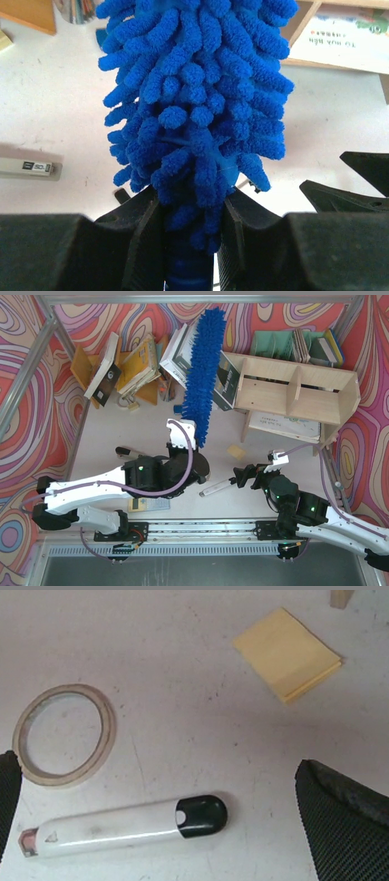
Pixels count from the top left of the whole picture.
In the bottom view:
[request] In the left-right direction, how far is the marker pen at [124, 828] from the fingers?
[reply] Left by 2.7 cm
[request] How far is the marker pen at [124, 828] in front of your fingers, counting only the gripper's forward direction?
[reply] 5.7 cm
